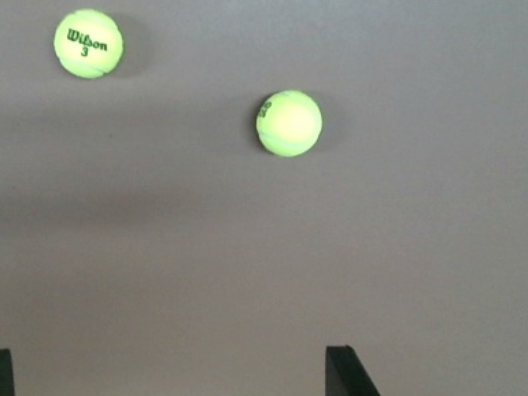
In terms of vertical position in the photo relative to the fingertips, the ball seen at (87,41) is further up.
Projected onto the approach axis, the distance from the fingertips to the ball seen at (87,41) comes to 37.1 centimeters.
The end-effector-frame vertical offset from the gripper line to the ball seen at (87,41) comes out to 13.7 centimeters up.
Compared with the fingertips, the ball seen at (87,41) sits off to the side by 10.0 centimeters left.
